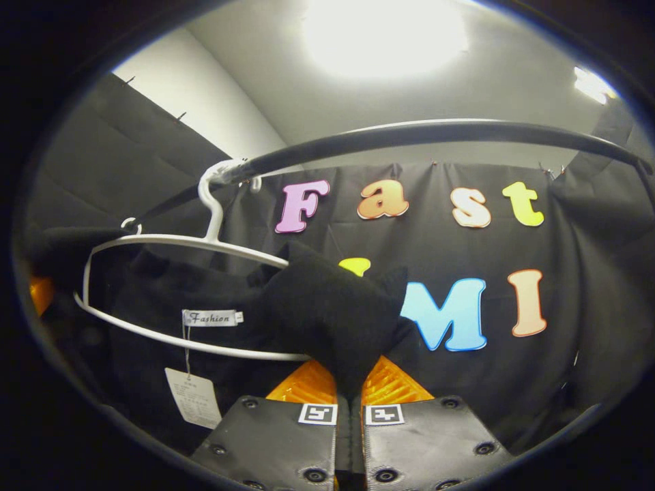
| sensor-to-pixel (171, 181) distance (m) | 0.82 |
| depth of pixel (381, 380) (m) | 0.08 |
| pixel (475, 382) depth estimate (m) | 0.46 |
| real distance pixel (535, 273) to pixel (445, 185) (m) | 0.60 |
| pixel (280, 127) depth estimate (m) | 2.28 |
| pixel (445, 185) z-depth (m) | 0.87 |
| camera-to-pixel (408, 187) distance (m) | 0.93 |
